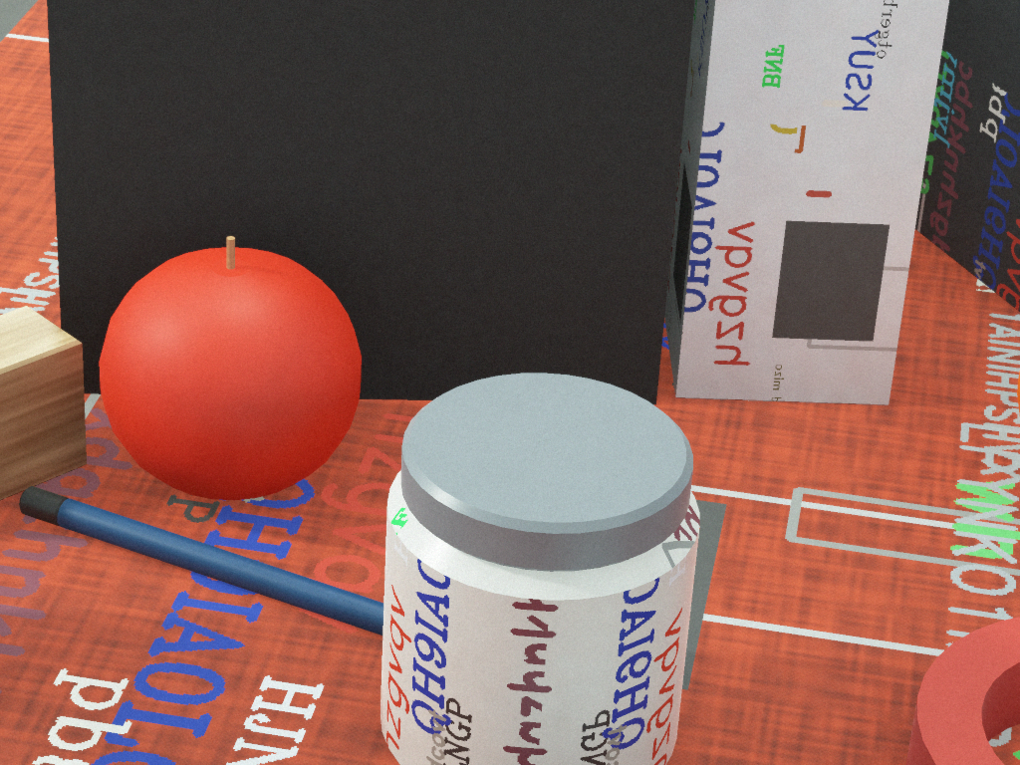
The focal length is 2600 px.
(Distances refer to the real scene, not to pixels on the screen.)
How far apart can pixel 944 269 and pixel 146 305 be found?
0.334 meters

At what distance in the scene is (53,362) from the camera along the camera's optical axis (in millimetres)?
805

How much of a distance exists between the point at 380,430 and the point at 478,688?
20.3 centimetres

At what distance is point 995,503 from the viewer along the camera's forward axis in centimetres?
84.4

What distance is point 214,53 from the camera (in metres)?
0.810

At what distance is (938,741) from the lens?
2.291 feet

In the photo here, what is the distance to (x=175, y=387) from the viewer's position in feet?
2.550

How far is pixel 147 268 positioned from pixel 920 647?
0.277 metres

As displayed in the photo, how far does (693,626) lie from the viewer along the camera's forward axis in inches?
30.62

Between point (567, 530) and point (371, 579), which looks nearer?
point (567, 530)

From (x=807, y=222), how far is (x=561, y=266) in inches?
3.23

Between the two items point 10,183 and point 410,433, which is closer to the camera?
point 410,433

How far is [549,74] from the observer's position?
819 millimetres

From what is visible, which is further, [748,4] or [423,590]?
[748,4]

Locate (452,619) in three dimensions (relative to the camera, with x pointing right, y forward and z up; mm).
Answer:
(-15, 666, -61)

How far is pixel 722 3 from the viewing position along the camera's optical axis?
2.669ft

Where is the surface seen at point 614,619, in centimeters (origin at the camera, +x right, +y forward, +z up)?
(2.7, 66.2, -6.0)
